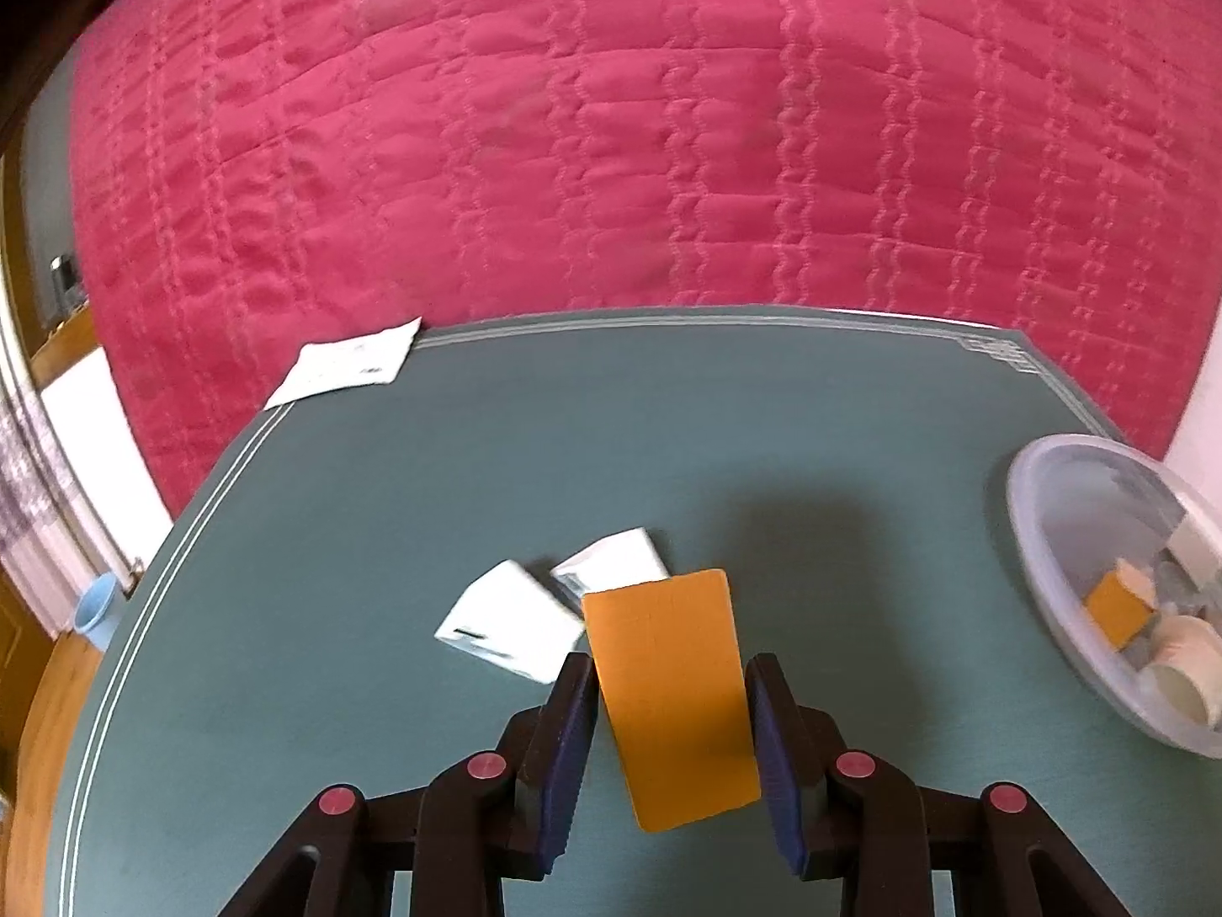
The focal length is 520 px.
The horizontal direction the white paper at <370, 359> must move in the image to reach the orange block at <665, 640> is right.
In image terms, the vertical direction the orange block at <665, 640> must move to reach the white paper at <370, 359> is up.
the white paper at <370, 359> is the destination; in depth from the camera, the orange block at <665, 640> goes farther
